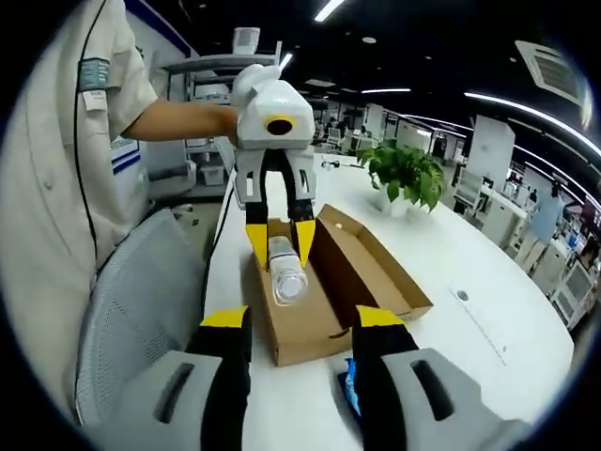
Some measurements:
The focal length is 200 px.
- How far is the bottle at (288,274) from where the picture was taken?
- The bottle at (288,274) sits about 14.4 cm away.
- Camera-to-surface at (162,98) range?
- About 179.0 cm from the camera.
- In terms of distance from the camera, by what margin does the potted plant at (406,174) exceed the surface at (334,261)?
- 22.7 cm.
